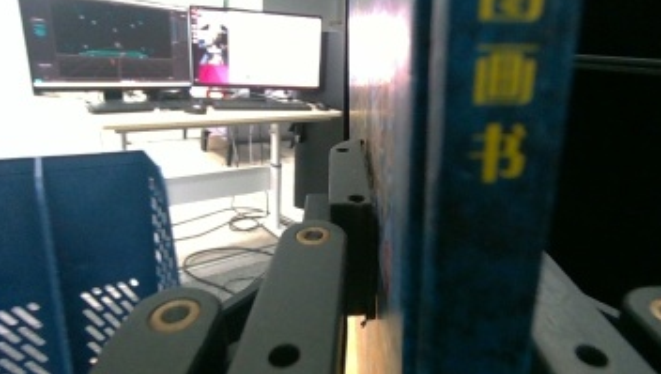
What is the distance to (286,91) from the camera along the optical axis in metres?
2.06

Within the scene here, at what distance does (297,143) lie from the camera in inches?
90.82

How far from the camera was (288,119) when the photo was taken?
5.826ft

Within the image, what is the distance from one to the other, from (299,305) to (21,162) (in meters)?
0.39

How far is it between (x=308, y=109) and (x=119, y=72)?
0.80m

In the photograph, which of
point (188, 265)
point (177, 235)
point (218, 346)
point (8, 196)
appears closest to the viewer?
point (218, 346)

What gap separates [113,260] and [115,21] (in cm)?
153.3

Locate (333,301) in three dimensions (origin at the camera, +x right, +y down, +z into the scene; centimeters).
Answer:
(0.1, 1.7, 6.2)

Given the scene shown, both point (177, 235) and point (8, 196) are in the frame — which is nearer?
point (8, 196)

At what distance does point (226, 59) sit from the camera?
1.95 meters

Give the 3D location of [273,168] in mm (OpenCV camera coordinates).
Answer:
(-307, -103, 2247)

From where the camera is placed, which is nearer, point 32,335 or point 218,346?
point 218,346

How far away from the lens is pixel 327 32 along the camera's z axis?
2.01 meters

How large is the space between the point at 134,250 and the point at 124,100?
157.6cm

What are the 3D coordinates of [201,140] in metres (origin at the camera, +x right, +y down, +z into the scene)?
(-1.251, -0.462, 4.070)

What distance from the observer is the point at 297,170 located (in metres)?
2.37

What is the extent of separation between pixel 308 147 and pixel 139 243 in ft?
6.01

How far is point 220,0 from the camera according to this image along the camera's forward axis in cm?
372.6

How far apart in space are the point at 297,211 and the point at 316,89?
86.8 centimetres

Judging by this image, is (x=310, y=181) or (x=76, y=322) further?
(x=310, y=181)

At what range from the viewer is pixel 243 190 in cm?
219.6

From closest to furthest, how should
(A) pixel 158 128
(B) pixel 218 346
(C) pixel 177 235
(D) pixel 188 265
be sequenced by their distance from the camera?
(B) pixel 218 346 → (A) pixel 158 128 → (D) pixel 188 265 → (C) pixel 177 235

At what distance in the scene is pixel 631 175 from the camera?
1101 millimetres
